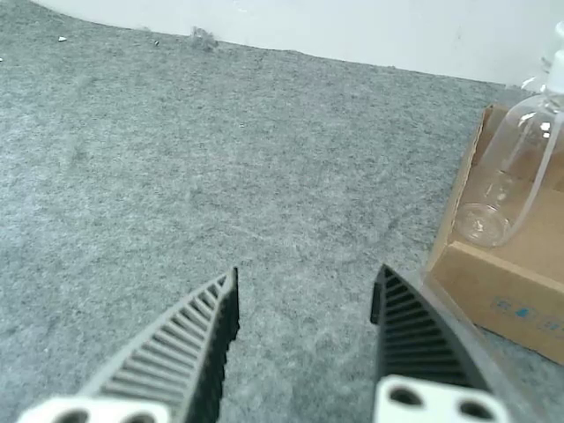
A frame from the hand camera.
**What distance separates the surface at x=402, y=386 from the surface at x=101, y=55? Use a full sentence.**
The straight-line distance between the surface at x=402, y=386 and the surface at x=101, y=55 is 47.8 cm.

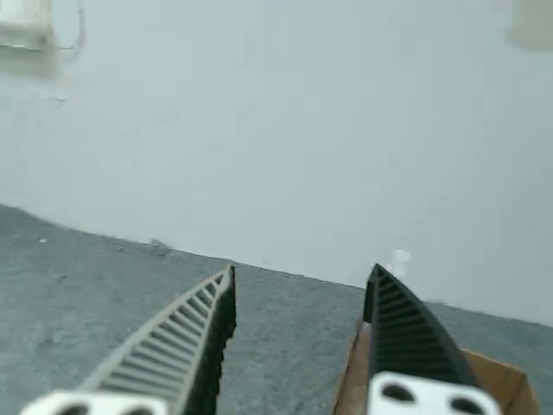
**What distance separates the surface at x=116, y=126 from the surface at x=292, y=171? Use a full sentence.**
The straight-line distance between the surface at x=116, y=126 and the surface at x=292, y=171 is 26.4 cm.

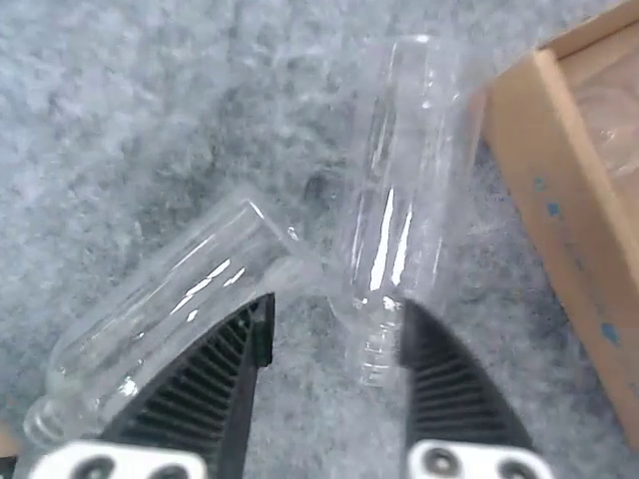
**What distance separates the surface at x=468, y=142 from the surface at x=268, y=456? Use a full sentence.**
The straight-line distance between the surface at x=468, y=142 and the surface at x=268, y=456 is 15.0 cm.

